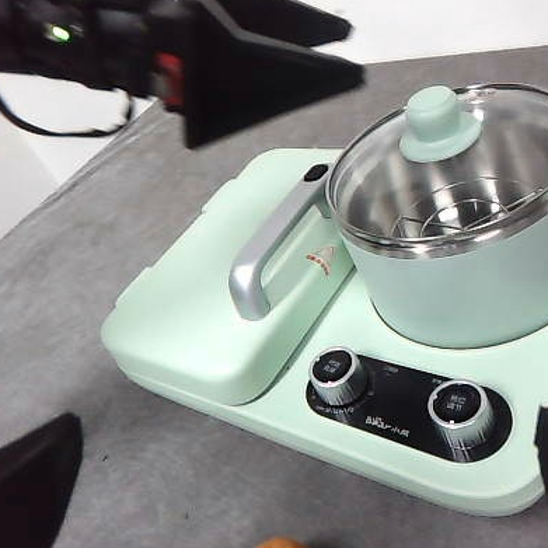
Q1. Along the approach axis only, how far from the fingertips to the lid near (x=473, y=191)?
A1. 30.9 centimetres

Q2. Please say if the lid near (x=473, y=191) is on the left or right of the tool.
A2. right

